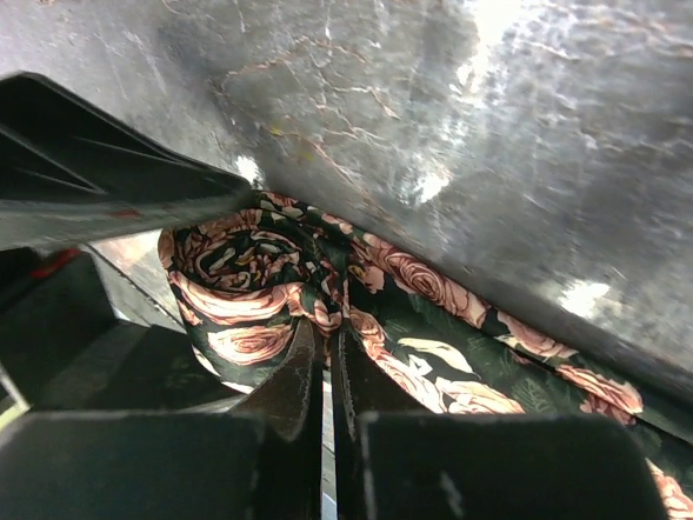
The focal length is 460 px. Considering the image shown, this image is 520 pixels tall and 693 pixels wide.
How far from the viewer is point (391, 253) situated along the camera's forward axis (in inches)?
5.15

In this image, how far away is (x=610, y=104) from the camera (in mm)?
73

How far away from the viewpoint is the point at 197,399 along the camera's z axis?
0.17 meters

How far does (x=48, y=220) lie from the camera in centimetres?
10.8

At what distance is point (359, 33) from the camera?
9.3cm

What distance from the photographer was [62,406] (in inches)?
6.68

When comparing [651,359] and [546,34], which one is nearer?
[546,34]

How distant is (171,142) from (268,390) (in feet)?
0.42

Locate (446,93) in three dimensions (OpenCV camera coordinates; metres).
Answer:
(0.019, -0.032, 0.090)

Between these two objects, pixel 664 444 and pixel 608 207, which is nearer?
pixel 608 207

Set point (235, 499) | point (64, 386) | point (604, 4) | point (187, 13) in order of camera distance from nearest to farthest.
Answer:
point (235, 499) → point (604, 4) → point (187, 13) → point (64, 386)

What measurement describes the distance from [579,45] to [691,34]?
0.045 feet

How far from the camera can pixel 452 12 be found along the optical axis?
0.260 feet

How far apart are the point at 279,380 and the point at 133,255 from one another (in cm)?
27.9

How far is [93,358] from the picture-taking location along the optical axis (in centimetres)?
18.7

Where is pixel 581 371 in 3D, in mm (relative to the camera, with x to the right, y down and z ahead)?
(57, 27, 111)

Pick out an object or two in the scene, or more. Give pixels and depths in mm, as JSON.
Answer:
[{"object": "small coil", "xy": [240, 275], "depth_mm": 139}]
